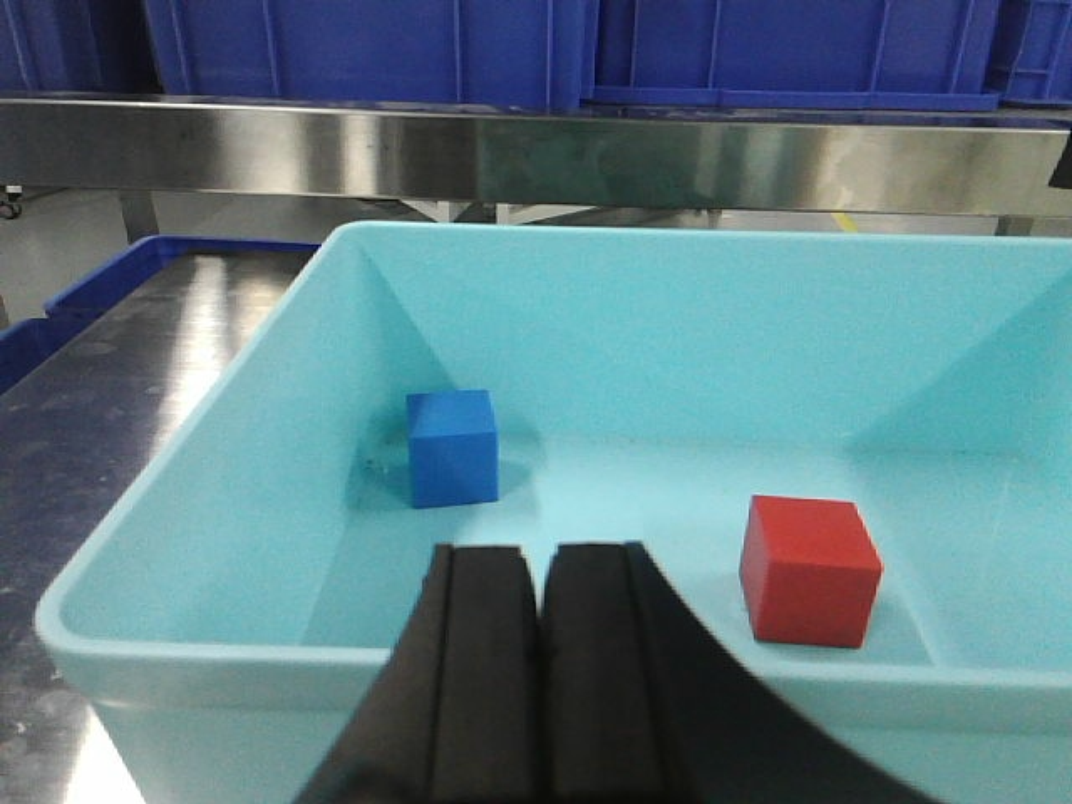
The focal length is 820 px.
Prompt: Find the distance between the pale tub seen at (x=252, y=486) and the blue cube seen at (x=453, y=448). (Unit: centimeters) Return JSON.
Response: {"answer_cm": 10.1}

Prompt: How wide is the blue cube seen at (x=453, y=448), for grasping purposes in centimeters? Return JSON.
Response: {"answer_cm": 3.5}

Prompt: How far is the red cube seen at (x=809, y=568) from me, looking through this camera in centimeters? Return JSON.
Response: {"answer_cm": 25.5}

